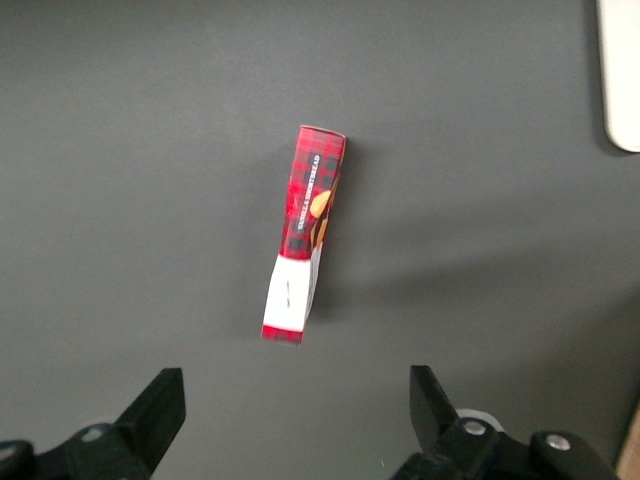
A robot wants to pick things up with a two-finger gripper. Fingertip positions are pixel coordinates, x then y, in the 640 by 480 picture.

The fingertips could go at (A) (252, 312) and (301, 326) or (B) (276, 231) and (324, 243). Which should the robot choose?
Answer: B

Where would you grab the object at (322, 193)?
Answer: [[274, 232], [326, 243]]

